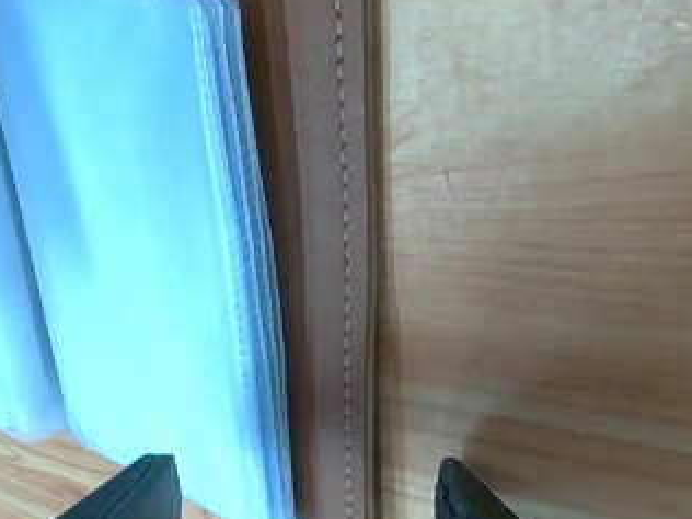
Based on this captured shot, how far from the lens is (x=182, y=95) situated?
138 millimetres

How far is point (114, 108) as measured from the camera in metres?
0.15

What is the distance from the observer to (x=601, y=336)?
12.4 centimetres

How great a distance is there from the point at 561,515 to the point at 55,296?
0.10 metres

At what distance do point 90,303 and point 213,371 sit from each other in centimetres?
3.2

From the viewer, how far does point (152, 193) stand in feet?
0.49

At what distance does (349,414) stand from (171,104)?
0.06 m

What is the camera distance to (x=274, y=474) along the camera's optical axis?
6.26 inches

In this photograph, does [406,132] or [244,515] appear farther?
[244,515]

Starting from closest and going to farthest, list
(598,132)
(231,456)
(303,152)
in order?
1. (598,132)
2. (303,152)
3. (231,456)

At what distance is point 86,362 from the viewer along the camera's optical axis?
0.590 ft

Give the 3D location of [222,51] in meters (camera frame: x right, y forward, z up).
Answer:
(-0.017, 0.133, 0.028)

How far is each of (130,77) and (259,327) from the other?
0.04 m

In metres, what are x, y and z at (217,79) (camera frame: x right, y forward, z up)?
(-0.018, 0.135, 0.025)

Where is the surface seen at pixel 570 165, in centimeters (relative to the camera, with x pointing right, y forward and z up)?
(2.8, 11.8, 1.1)

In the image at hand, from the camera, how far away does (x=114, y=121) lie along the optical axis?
0.489ft

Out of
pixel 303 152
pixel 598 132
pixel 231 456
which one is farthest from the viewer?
pixel 231 456

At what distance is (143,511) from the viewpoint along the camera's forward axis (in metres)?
0.12

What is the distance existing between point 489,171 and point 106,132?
0.06 metres

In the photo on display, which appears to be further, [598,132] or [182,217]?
[182,217]

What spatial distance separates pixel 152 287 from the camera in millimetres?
158

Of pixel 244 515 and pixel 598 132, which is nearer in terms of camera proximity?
pixel 598 132

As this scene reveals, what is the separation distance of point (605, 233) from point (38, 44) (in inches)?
3.72
